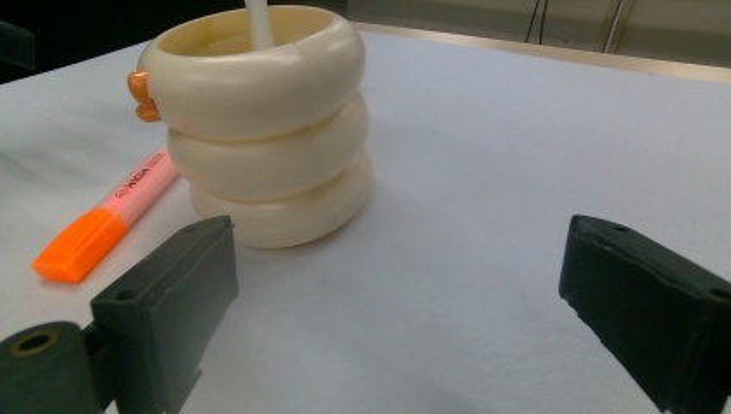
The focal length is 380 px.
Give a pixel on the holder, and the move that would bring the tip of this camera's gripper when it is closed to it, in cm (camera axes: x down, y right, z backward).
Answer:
(262, 121), offset (-3.9, -4.8, -3.3)

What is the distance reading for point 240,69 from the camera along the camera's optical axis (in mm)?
136

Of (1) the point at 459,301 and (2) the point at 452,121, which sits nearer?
(1) the point at 459,301

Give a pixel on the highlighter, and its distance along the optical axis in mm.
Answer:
(107, 216), 207 mm

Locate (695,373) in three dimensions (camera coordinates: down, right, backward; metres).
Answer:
(0.028, 0.056, -0.063)

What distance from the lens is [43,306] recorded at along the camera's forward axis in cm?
17.8

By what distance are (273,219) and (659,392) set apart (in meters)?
0.147

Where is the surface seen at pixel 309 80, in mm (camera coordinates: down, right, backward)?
(-48, -21, -143)

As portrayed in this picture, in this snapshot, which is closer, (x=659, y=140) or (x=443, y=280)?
(x=443, y=280)

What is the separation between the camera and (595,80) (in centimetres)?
32.1

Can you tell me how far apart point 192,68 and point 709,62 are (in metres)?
1.553

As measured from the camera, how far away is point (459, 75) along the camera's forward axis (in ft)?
1.156

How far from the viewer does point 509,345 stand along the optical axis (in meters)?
0.148

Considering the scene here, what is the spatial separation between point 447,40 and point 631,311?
490 mm

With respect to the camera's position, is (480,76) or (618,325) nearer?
(618,325)

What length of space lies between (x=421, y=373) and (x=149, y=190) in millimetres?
192

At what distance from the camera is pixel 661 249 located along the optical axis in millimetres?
75

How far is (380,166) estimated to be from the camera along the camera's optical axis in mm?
249

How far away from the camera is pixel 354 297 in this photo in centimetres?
17.1
